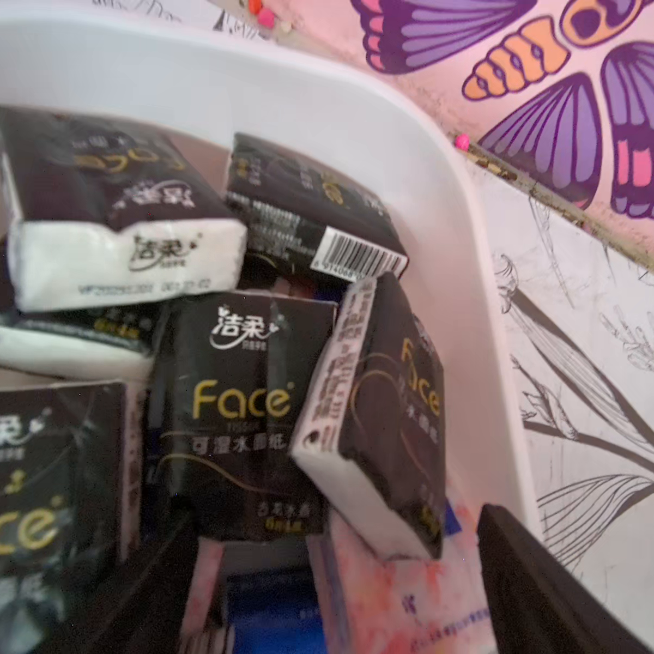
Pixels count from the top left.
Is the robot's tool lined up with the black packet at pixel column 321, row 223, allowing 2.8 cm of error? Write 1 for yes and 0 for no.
0
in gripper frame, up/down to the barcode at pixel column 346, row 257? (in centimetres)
Estimate: 5.2 cm up.
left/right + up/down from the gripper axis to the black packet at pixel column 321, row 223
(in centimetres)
Move the gripper 0.6 cm left and 6.2 cm up.
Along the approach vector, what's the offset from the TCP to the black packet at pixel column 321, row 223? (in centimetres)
The black packet at pixel column 321, row 223 is 5.1 cm ahead.
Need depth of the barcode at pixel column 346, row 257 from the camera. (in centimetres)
Maybe 11.9 cm.
